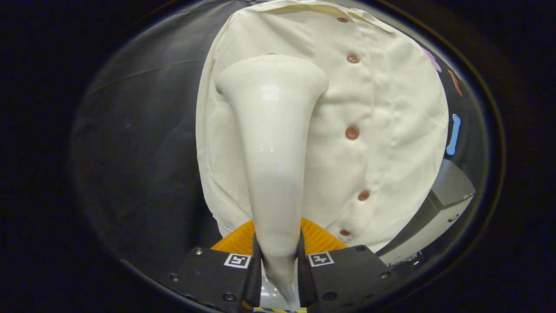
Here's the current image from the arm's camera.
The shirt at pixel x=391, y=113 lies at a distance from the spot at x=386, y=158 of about 6.4 cm.
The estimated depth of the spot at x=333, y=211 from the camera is 16.2 cm.
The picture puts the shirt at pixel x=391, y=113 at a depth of 12.1 cm.
